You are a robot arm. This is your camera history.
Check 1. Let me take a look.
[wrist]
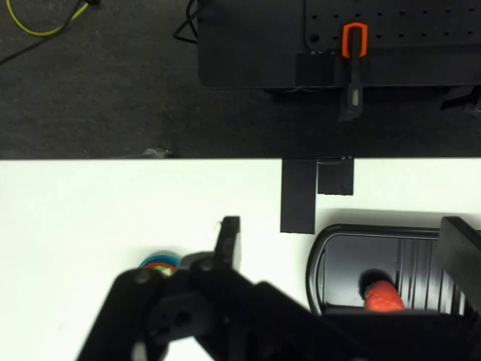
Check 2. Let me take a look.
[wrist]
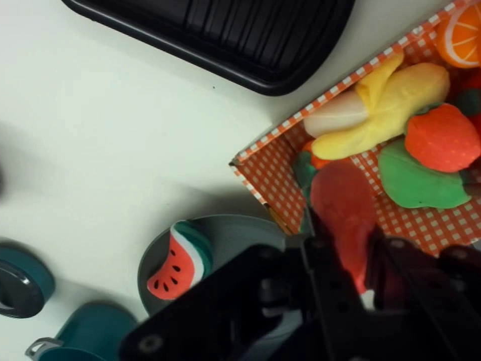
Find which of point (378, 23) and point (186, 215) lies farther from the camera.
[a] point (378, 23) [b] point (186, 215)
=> [b]
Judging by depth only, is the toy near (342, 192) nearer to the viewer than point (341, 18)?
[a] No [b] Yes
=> [b]
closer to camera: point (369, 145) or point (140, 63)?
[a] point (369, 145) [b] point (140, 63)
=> [a]
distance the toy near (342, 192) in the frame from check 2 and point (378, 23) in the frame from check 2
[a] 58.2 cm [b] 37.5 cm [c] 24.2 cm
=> [c]
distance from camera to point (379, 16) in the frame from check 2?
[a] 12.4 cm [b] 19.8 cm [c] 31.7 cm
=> [c]
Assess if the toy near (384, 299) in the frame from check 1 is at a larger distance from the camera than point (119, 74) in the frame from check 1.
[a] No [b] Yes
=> [a]
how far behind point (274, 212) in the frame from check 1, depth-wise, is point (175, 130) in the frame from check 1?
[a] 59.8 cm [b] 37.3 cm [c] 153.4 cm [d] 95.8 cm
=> [d]
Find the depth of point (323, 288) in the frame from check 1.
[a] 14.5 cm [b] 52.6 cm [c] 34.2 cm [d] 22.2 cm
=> [b]
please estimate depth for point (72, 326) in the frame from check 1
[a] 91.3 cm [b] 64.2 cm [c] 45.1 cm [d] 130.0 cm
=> [b]
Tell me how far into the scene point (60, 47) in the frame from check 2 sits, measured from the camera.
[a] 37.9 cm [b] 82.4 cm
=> [a]
